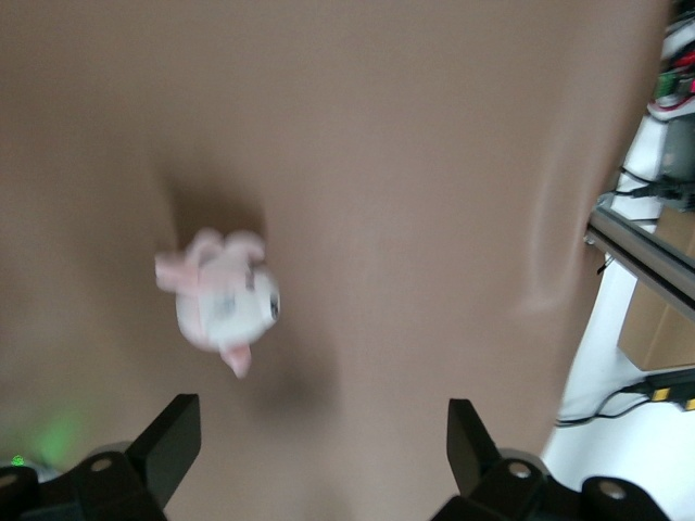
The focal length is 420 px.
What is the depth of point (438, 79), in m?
0.48
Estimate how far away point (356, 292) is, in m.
0.62
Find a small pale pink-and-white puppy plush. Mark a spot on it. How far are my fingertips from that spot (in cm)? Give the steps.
Where the fingertips would meet: at (324, 424), depth ≈ 16.4 cm
Small pale pink-and-white puppy plush: at (228, 295), depth ≈ 51.5 cm
Forward = object depth - fingertip depth = 51.5 - 16.4 = 35.1 cm
Right of the fingertips ≈ -13.9 cm
Down from the fingertips ≈ -2.5 cm
Distance = √(forward² + right² + down²) = √(35.1² + (-13.9)² + (-2.5)²) = 37.8 cm
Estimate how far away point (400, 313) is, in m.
0.65
